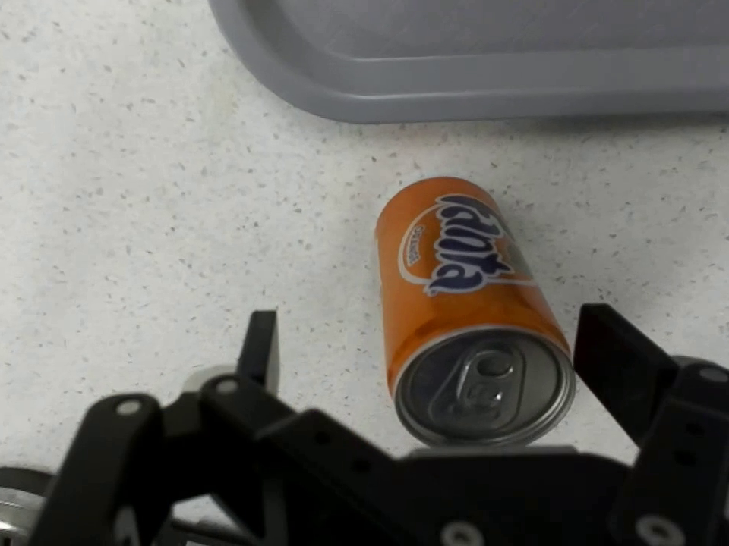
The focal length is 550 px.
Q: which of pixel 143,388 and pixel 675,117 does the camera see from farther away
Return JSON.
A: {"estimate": "pixel 143,388"}
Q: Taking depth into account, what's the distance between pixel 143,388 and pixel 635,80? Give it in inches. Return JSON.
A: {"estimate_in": 11.1}
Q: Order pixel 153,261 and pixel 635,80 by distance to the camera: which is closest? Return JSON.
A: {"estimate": "pixel 635,80"}
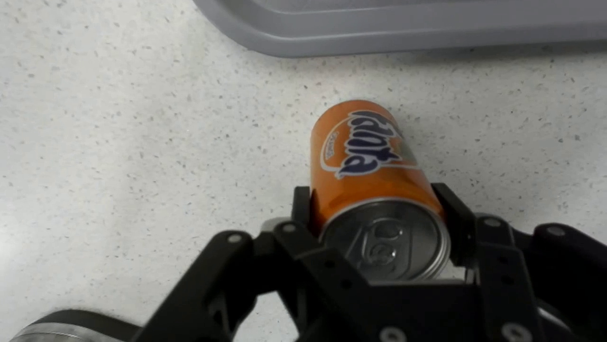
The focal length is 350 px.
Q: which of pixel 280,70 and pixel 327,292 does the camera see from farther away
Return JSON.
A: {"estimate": "pixel 280,70"}
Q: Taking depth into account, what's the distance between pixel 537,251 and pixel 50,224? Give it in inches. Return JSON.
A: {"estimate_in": 12.9}
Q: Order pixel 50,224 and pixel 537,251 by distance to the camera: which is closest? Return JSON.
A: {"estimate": "pixel 537,251"}
